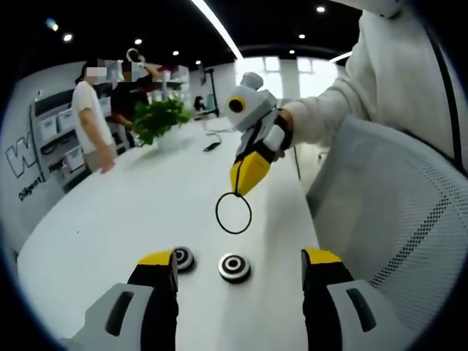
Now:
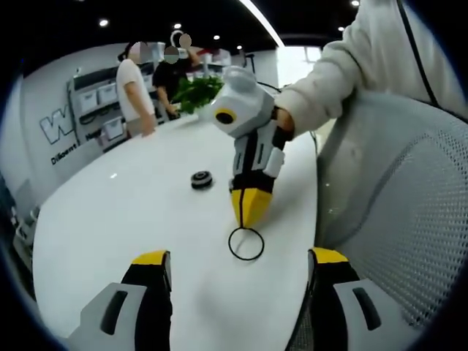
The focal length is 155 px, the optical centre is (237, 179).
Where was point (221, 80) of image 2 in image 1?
[180, 103]
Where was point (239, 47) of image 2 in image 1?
[198, 62]
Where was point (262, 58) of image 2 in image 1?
[220, 72]
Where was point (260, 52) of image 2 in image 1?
[219, 66]
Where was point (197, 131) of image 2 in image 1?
[159, 167]
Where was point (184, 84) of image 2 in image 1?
[141, 109]
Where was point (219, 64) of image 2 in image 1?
[178, 81]
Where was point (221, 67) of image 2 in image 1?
[179, 84]
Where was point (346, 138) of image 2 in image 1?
[346, 179]
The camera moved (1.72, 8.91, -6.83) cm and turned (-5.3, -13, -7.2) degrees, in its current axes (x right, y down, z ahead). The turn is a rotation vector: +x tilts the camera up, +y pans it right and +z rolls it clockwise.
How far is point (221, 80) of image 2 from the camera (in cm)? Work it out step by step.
Same point in image 1: (180, 103)
Lens distortion: too large to triangulate
Depth by eye: about 78.7 cm
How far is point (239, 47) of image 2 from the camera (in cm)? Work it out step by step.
Same point in image 1: (198, 62)
Lens distortion: too large to triangulate
Depth by eye: about 381.2 cm
